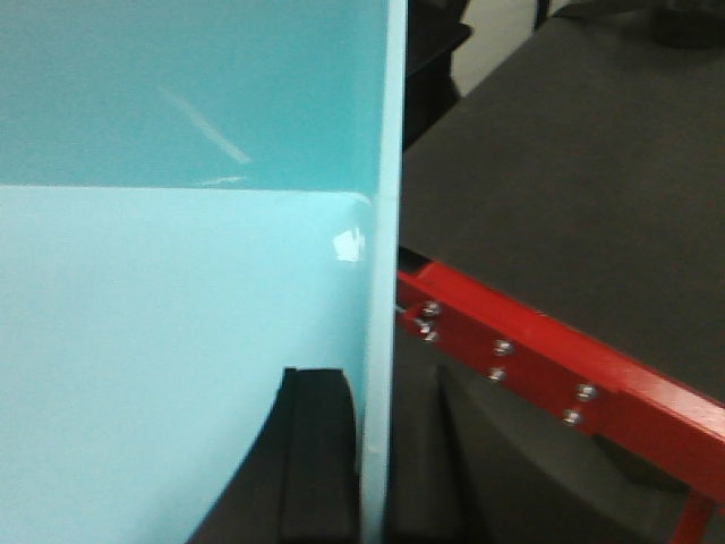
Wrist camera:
How far off is the belt @ 568,171 from whoever took this picture?
Options: 15.0 inches | 91.0 inches | 49.9 inches | 27.3 inches
27.3 inches
Say the depth of the spot at 184,459.
Options: 7.3 inches | 2.2 inches | 4.0 inches
7.3 inches
Find the difference in distance from the camera, the bin @ 171,285 versus the spot at 372,408.
Options: 3.1 inches | 4.9 inches
4.9 inches
What's the z-distance of the spot at 679,393 from the camera?
Options: 17.5 inches | 26.6 inches | 11.6 inches
17.5 inches
Which has more distance from the camera: the spot at 156,314 or the spot at 370,363?
Options: the spot at 370,363 | the spot at 156,314
the spot at 156,314
Give the 3D distance separating the bin @ 171,285 and the spot at 372,408.
Options: 2.2 inches | 5.7 inches | 3.6 inches | 1.4 inches
5.7 inches
